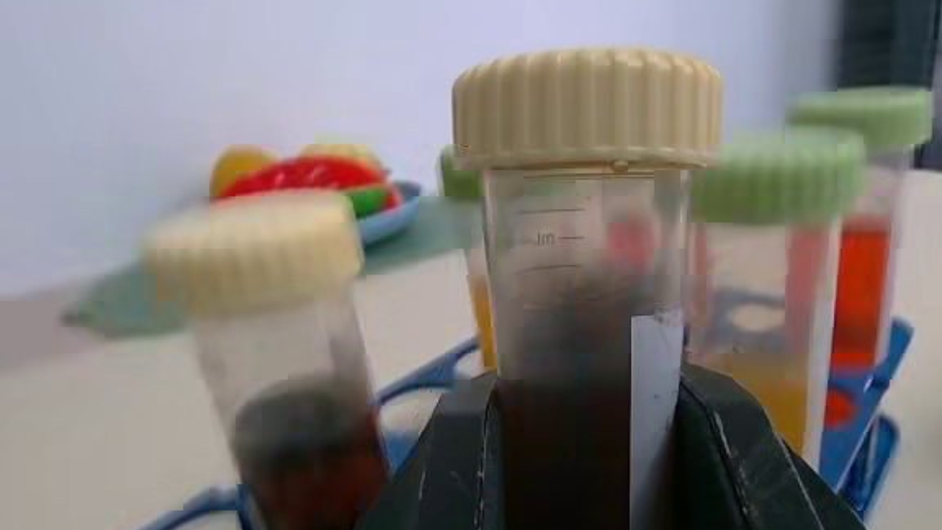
**If the green cap at (892,118) slid into the cream cap at (609,105), which way would the cream cap at (609,105) get knocked from the camera's view, left or right?**
Left

**If a text caption were centered exactly between the green cap at (892,118) and the cream cap at (609,105), on which side of the caption would the cream cap at (609,105) be: left or right?**
Left

**Would the lens need a shorter focus distance for the cream cap at (609,105) than for the green cap at (892,118)?**
Yes

